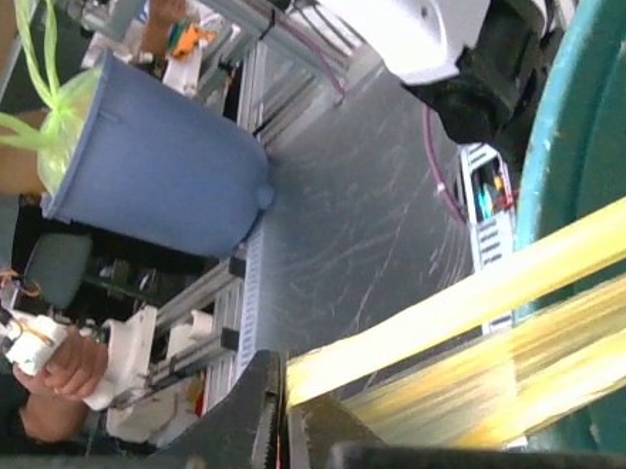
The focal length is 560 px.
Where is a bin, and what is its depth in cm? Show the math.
Pixel: (165, 172)
Opposite edges: (82, 135), (265, 207)
Size in the image = sqrt((265 - 82)**2 + (207 - 135)**2) = 197 px
Physical size ~ 28.1 cm
Depth = focal length * physical size / size in the image = 560 * 28.1 / 197 = 79.9 cm
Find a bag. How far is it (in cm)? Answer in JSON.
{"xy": [54, 141], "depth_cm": 73.4}
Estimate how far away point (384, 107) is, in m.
0.666
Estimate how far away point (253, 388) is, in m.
0.110
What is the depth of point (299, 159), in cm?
80.9
